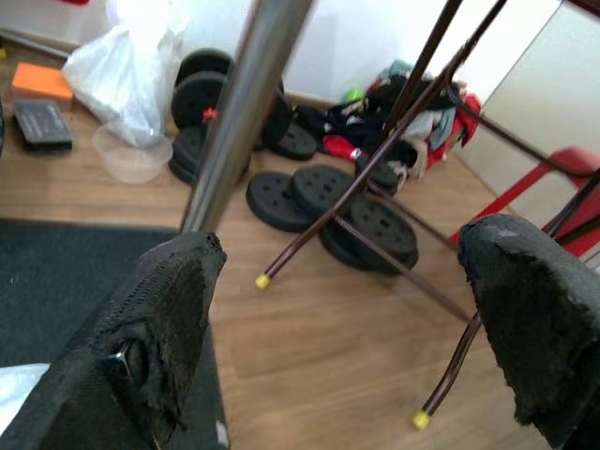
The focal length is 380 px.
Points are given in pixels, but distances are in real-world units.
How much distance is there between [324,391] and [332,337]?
11.7 cm

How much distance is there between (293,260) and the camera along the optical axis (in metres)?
0.917

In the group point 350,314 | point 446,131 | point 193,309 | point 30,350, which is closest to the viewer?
point 193,309

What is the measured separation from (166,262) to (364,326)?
832mm

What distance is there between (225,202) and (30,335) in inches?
23.22

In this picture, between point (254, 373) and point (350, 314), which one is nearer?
point (254, 373)

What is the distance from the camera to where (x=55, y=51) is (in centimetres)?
107.4

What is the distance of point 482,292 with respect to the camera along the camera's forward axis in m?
0.087

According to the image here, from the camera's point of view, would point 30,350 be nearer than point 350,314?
Yes

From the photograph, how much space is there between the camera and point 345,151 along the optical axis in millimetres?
1387

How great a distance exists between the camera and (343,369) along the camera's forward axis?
763mm

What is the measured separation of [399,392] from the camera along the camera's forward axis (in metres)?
0.776

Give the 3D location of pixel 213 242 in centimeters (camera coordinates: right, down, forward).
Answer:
(-2.1, 0.6, 9.5)

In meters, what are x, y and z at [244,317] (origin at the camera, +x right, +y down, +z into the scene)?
(-0.109, 0.194, 0.760)

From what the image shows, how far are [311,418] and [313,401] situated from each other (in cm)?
3.1

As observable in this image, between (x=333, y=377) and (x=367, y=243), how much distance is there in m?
0.291

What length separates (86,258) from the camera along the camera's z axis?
705 millimetres

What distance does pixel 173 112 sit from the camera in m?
1.022

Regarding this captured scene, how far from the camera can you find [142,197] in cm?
87.7

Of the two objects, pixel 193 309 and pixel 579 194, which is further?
pixel 579 194

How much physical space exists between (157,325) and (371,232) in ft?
2.937

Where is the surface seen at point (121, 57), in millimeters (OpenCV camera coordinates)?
(-441, -403, 945)

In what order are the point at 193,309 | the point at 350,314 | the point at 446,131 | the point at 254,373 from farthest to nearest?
the point at 446,131
the point at 350,314
the point at 254,373
the point at 193,309
